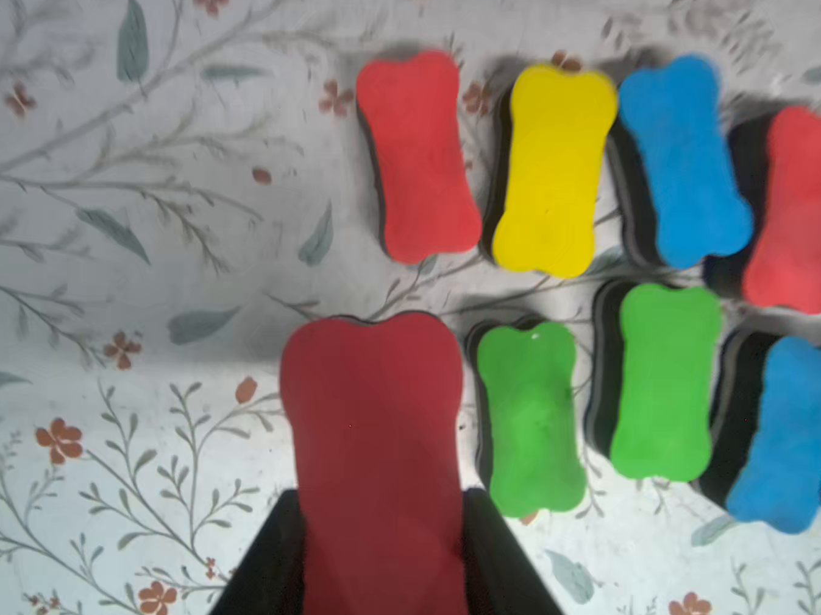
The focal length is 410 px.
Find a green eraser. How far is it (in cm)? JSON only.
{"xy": [532, 419], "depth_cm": 16.0}
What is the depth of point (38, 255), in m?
0.170
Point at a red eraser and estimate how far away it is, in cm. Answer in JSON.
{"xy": [376, 419], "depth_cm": 8.2}
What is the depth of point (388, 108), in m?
0.147
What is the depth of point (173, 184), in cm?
16.8
